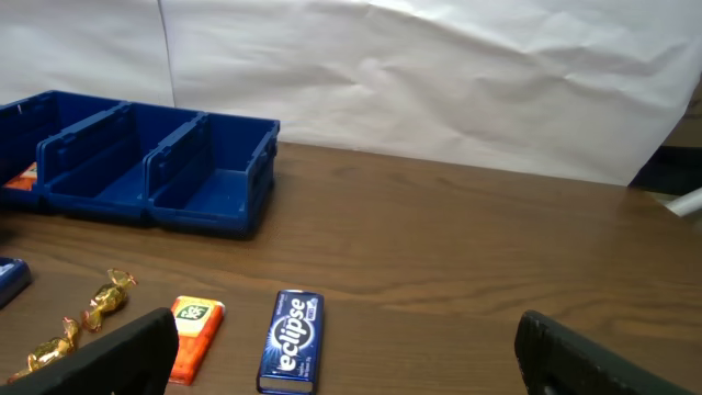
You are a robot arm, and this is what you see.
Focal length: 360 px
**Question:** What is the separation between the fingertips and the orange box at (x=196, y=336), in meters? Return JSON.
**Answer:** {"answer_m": 0.041}

